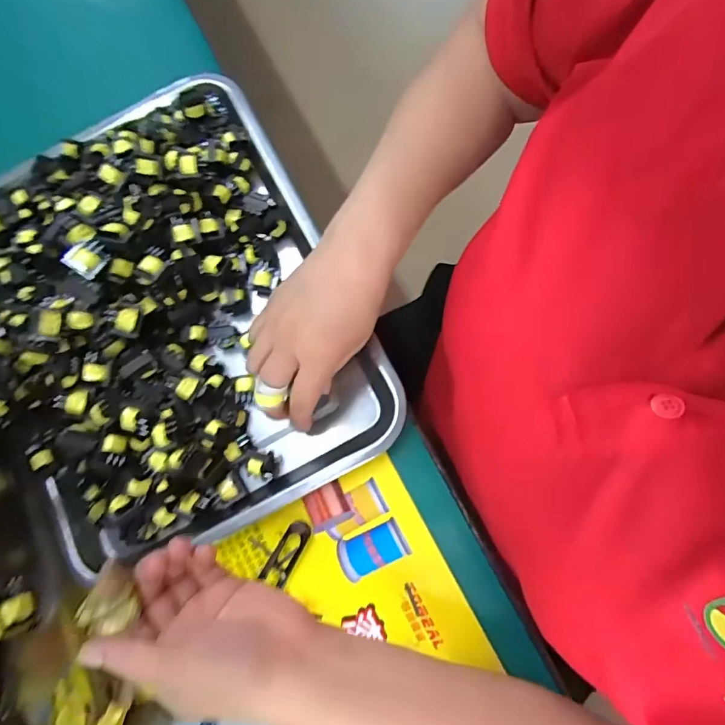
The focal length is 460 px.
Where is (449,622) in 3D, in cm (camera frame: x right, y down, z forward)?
(6.4, 19.0, 32.9)

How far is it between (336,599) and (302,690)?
0.335 feet

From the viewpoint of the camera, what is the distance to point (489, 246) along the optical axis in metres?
0.259

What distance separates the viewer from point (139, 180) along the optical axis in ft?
1.252

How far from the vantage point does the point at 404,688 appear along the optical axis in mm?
248

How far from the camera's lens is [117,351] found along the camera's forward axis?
362 millimetres

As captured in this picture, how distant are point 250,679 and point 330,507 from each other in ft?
0.447

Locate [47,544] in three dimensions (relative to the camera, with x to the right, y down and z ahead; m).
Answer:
(-0.255, 0.147, 0.367)

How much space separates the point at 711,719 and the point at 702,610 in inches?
1.64

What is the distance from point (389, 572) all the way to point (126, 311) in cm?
27.7

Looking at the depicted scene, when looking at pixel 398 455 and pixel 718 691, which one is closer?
pixel 718 691

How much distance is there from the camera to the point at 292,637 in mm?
260

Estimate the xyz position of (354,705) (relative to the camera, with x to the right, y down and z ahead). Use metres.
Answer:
(-0.004, 0.183, 0.240)

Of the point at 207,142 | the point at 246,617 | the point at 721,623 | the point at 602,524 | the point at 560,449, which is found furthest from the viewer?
the point at 207,142

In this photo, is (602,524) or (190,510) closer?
(602,524)

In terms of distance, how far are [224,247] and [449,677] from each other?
1.149 feet

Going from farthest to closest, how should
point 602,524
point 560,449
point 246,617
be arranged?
point 246,617, point 560,449, point 602,524

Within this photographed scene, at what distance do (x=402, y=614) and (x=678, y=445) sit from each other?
9.49 inches

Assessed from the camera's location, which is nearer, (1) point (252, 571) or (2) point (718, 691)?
(2) point (718, 691)

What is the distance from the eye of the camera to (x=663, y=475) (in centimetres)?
17.8

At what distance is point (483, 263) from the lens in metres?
0.265

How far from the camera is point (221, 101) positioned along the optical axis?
0.448 metres

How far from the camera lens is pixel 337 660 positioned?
0.838 feet
